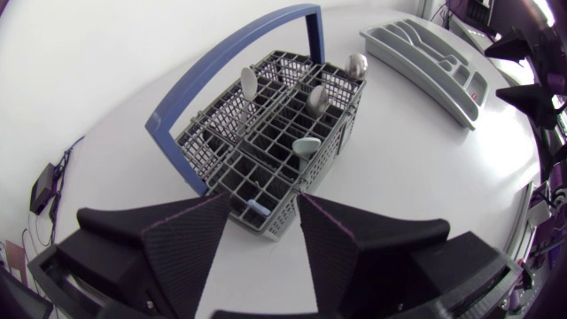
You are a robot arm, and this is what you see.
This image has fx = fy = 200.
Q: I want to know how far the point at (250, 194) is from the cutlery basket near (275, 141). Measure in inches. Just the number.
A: 2.2
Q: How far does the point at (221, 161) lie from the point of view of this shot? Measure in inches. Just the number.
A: 7.4
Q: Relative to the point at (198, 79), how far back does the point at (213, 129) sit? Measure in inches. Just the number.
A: 3.9
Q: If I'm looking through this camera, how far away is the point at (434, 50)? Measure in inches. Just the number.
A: 15.9
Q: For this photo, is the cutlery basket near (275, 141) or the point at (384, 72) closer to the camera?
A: cutlery basket near (275, 141)
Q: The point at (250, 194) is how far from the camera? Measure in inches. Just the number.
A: 6.8
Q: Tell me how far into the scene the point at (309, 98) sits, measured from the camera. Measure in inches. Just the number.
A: 7.7
